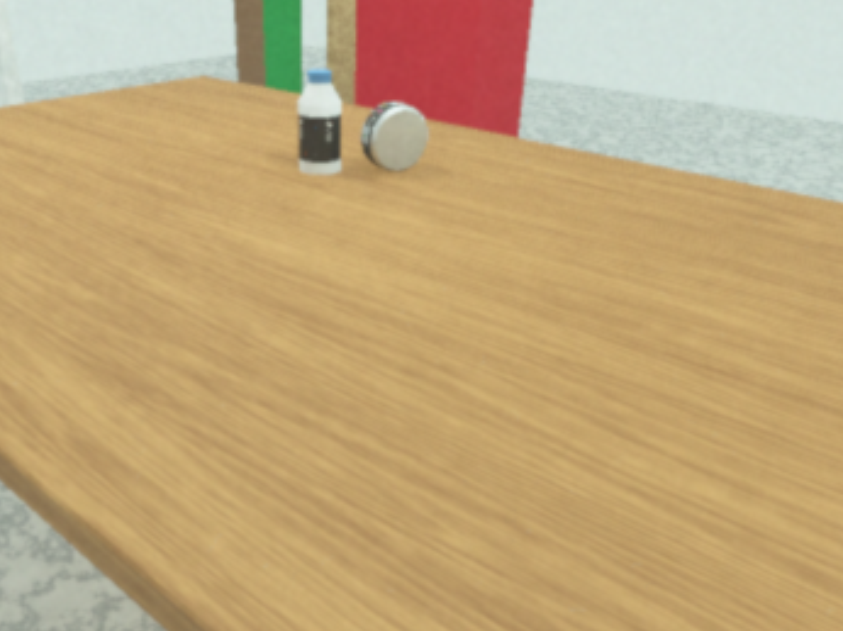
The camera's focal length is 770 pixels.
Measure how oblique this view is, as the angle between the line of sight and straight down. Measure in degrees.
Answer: Roughly 63 deg.
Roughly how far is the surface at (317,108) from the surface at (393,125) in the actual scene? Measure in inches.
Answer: Roughly 4 inches.
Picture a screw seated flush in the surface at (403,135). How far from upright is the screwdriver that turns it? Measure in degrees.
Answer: Roughly 90 deg.
